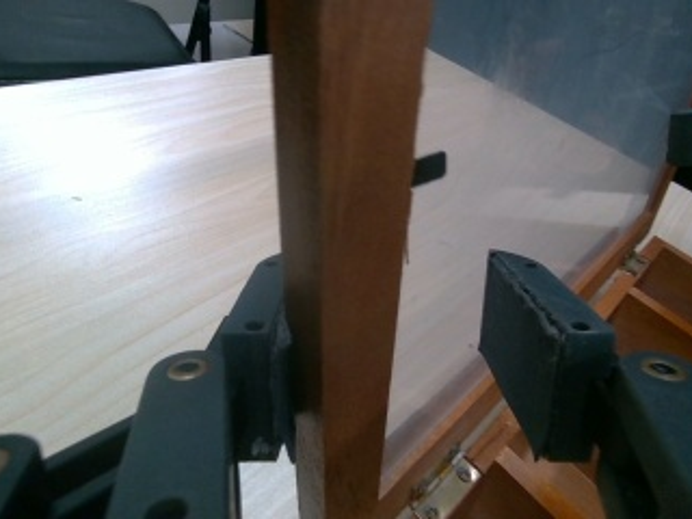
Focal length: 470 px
the spot at (89, 215) depth estimate ... 25.0 cm
the spot at (44, 228) depth beyond the spot at (459, 463) ... 9.7 cm
lens-to-spot at (366, 264) distance ... 5.8 cm
the spot at (40, 195) z distance from camera ... 25.3 cm
deeper object, the spot at (191, 394) vs the spot at (83, 107) ... the spot at (83, 107)
real distance the spot at (40, 195) to the spot at (366, 264) ... 25.9 cm
